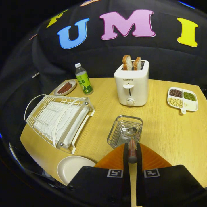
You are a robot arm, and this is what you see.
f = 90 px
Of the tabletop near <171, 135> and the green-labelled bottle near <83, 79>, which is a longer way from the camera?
The green-labelled bottle
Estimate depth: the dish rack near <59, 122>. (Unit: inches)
~16.6 inches
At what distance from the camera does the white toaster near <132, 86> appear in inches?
~11.6 inches
